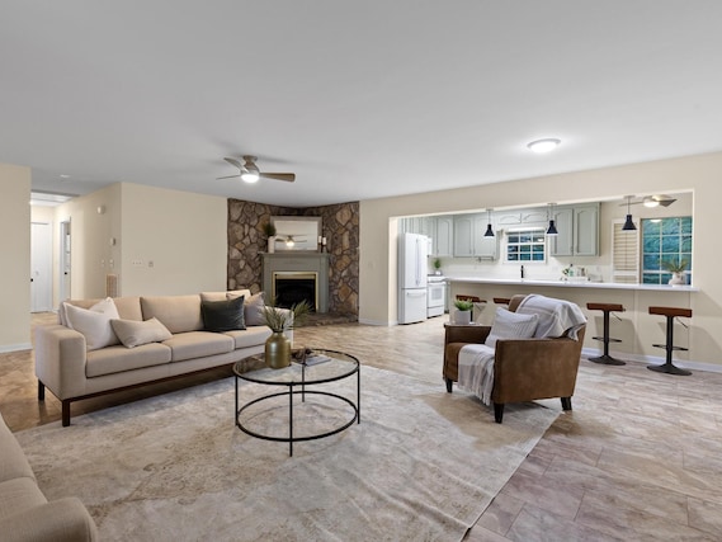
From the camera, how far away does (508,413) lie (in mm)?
3115

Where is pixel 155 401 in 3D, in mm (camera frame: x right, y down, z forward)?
(-1767, 1124, 3308)

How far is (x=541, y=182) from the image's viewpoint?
5.42 m

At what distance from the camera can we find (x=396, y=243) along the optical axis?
7459 millimetres

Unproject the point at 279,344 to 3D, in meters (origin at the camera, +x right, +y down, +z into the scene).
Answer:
(-0.60, 0.55, 2.87)

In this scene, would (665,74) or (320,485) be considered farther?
(665,74)

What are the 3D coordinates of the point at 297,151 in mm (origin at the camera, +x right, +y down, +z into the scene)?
(-711, -1337, 4326)

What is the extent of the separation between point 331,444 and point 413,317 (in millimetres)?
5199

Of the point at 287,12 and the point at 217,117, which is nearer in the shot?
the point at 287,12

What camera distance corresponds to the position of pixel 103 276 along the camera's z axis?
6.59 m

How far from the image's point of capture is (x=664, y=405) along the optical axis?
11.0ft

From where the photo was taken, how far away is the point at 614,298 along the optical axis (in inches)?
199

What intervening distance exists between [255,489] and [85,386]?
1757 mm

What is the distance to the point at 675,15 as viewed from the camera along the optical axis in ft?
6.42

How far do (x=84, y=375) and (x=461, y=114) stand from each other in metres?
3.62

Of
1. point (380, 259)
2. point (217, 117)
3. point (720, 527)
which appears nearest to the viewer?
point (720, 527)

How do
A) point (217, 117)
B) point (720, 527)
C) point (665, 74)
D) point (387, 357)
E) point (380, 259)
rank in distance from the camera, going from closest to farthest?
point (720, 527), point (665, 74), point (217, 117), point (387, 357), point (380, 259)

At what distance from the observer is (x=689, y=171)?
14.4ft

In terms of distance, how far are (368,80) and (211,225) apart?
5.49 m

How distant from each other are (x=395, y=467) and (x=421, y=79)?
2505 mm

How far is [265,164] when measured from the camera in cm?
487

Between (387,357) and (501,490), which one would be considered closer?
(501,490)

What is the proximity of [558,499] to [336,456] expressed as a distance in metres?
1.24
